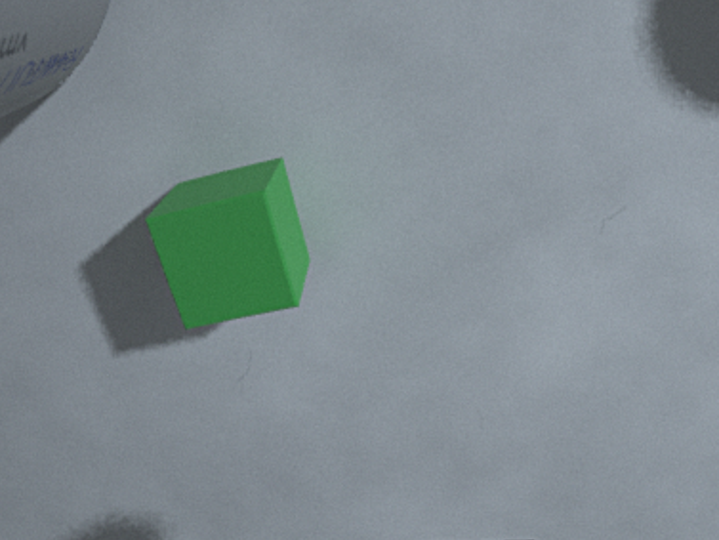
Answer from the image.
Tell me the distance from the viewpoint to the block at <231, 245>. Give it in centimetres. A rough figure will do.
14
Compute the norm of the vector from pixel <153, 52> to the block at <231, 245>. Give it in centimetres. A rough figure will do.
5
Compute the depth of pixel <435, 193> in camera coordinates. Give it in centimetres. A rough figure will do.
16
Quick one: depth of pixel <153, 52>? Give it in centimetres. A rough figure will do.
15
